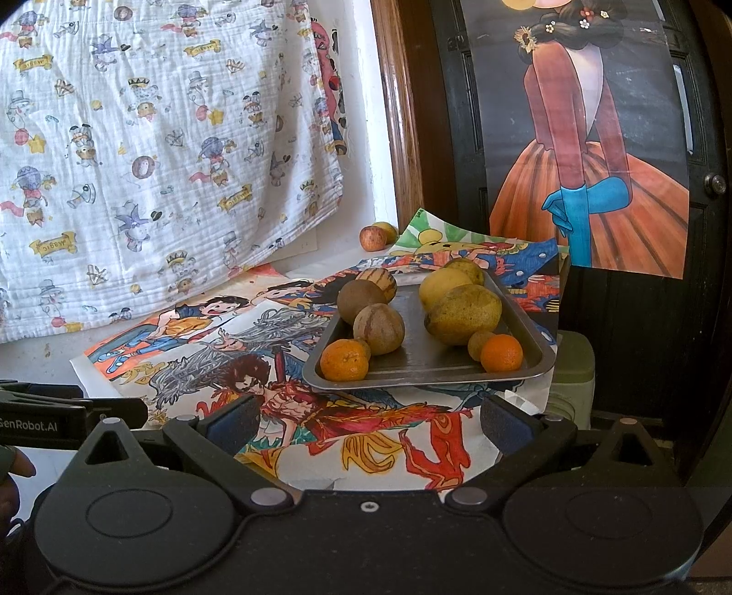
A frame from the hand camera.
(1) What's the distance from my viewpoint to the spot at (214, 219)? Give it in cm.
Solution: Looks like 49.1 cm.
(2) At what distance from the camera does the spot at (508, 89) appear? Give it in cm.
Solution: It's about 73.2 cm away.
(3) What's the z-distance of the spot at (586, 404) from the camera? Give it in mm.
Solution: It's 681 mm away.
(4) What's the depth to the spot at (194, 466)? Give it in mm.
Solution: About 63 mm from the camera.
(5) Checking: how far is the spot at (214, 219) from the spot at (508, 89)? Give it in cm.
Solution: It comes to 81.6 cm.
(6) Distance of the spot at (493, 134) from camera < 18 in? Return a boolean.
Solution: False
